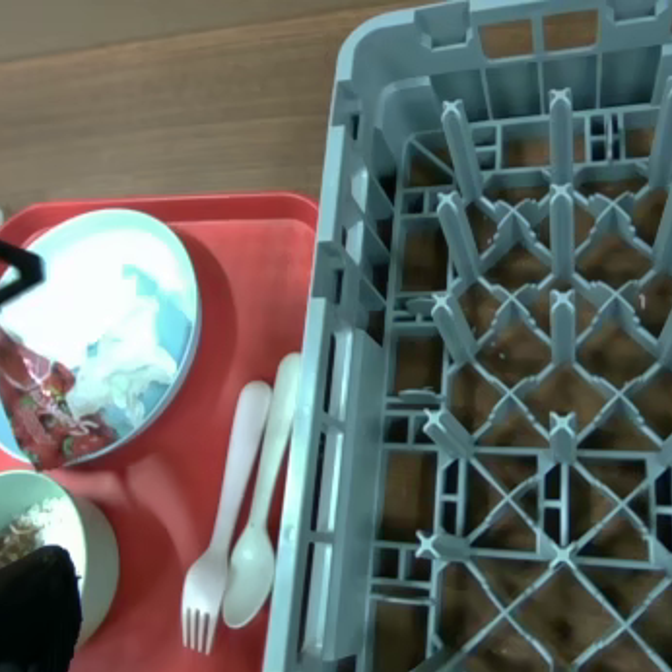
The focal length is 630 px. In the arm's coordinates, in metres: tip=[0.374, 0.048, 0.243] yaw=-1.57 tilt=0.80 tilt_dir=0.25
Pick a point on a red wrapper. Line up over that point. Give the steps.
Red wrapper: pixel (59, 437)
Going straight down, the gripper lands at: (500, 574)
Gap right in the image ~ -0.261 m
Gap up in the image ~ 0.076 m
Image right, in the arm's axes = (cos(yaw), sin(yaw)) = (cos(-1.57), sin(-1.57)) = (0.001, -1.000)
Image up, in the arm's axes = (-sin(yaw), cos(yaw)) = (1.000, 0.001)
Move = gap right * image right + gap up * image up = -0.261 * (0.001, -1.000) + 0.076 * (1.000, 0.001) = (0.076, 0.261) m
Target = tip + move = (0.374, 0.048) + (0.076, 0.261) = (0.450, 0.309) m
Length of the move = sqrt(0.076**2 + 0.261**2) = 0.272 m
Lined up already (within 0.02 m)? 0.272 >= 0.02, so no
